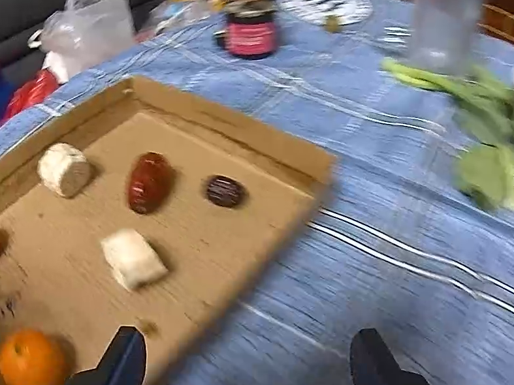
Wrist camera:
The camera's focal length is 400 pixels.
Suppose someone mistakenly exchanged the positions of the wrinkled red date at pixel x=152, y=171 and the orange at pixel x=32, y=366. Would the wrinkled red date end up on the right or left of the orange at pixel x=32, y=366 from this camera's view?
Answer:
Left
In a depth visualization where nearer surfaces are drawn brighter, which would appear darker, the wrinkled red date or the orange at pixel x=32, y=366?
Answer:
The wrinkled red date
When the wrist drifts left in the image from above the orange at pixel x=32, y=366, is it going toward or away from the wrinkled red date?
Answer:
Away from
